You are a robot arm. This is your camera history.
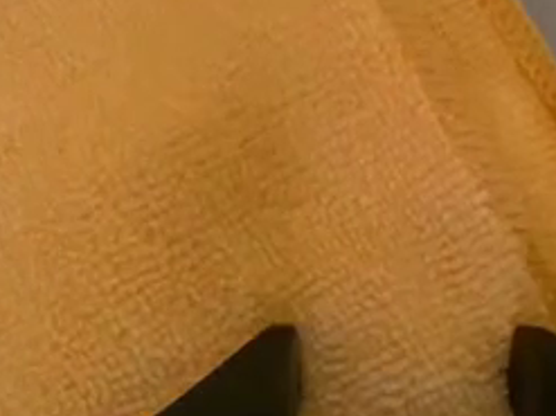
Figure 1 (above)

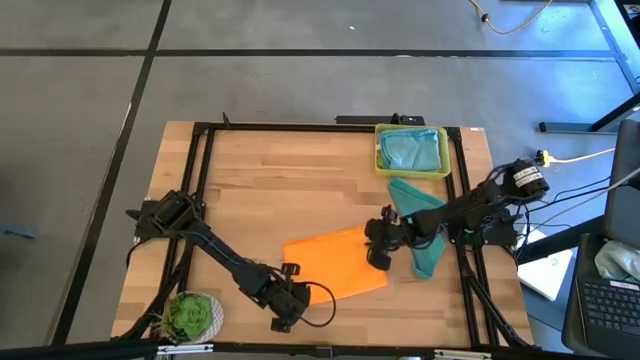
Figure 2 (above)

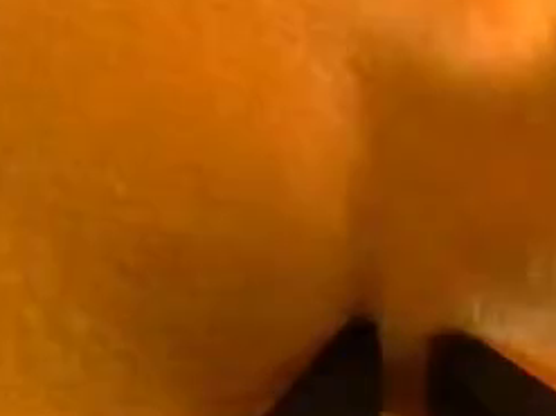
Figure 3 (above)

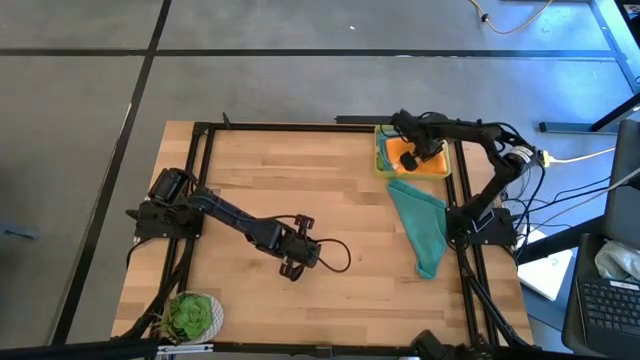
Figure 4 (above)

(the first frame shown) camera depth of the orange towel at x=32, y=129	0.121 m
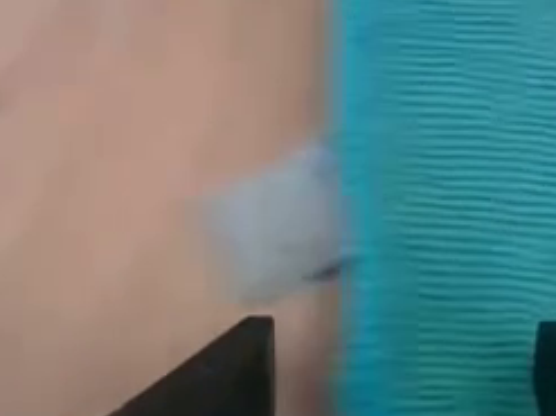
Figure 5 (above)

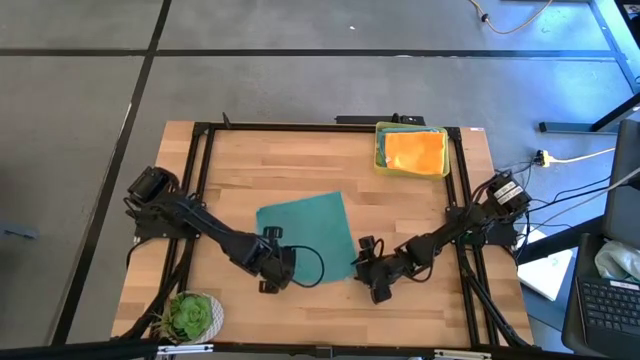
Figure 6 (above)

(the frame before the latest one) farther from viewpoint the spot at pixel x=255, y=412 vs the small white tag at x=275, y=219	the small white tag at x=275, y=219
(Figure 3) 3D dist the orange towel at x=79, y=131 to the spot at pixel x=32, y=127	0.005 m
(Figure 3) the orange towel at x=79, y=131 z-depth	0.088 m
